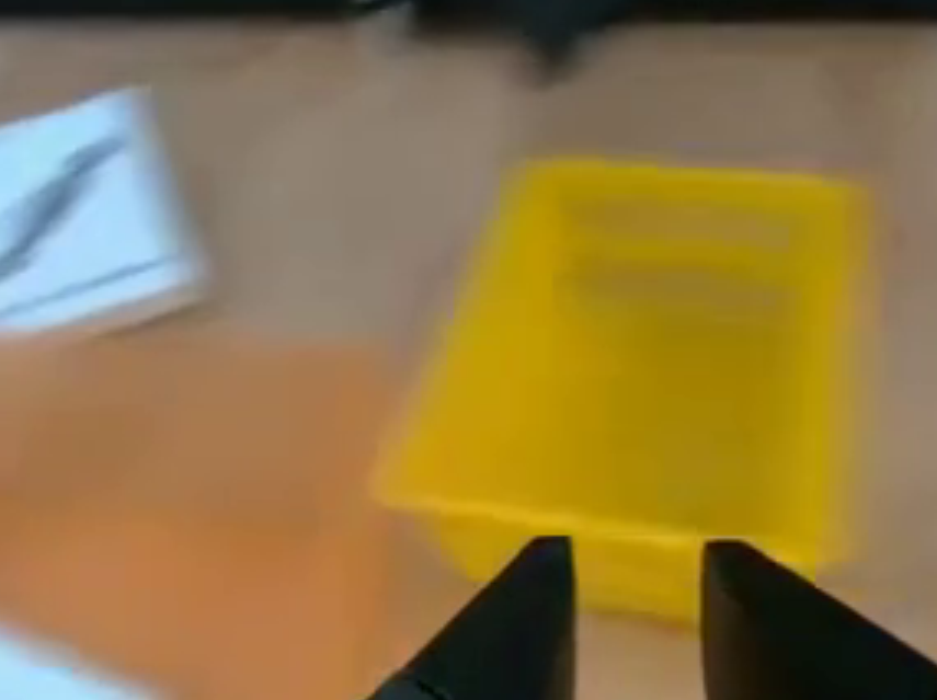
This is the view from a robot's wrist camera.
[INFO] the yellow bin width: 116 mm
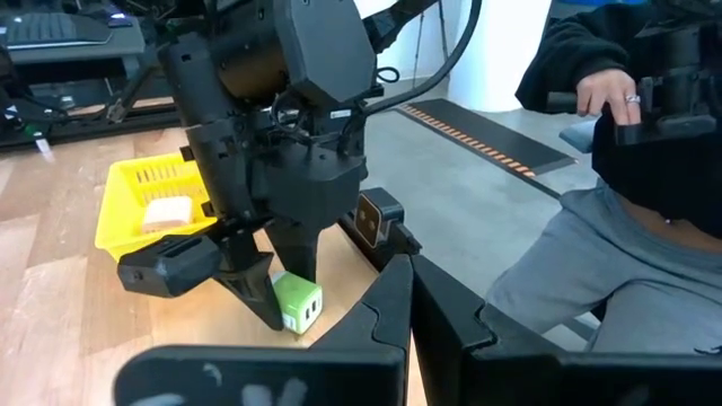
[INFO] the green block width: 33 mm
